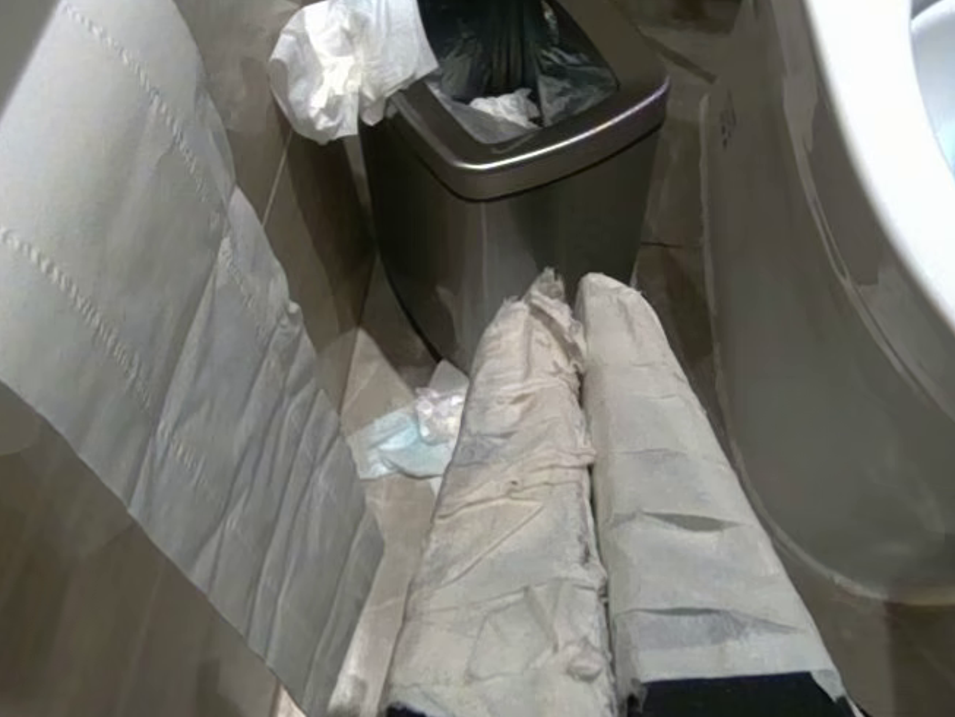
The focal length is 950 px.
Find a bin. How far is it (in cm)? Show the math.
Position in the image: (506, 198)
Endpoints: (366, 164), (661, 120)
Size in pixels = sqrt((661 - 366)^2 + (164 - 120)^2) = 298 px
Physical size: about 21.6 cm
Distance = focal length * physical size / size in pixels = 950 * 21.6 / 298 = 68.9 cm
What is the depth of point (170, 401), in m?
0.240
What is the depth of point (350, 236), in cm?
83.5
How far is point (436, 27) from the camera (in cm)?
72.7
